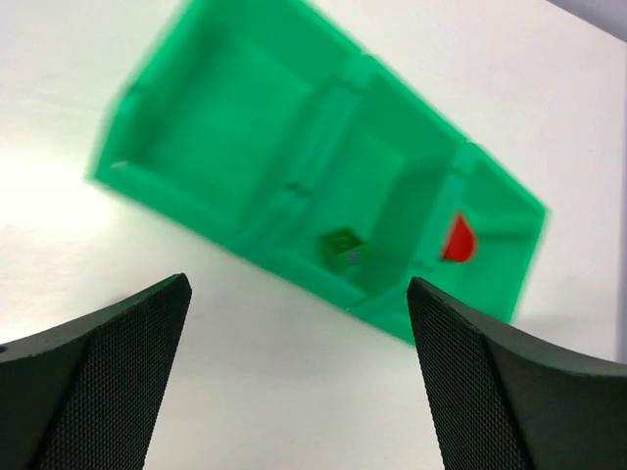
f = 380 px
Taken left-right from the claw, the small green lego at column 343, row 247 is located 3.1 cm right.
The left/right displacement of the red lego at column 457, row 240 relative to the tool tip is 14.7 cm right.
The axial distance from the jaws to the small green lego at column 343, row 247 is 12.6 cm.
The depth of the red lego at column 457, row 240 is 37.7 cm.
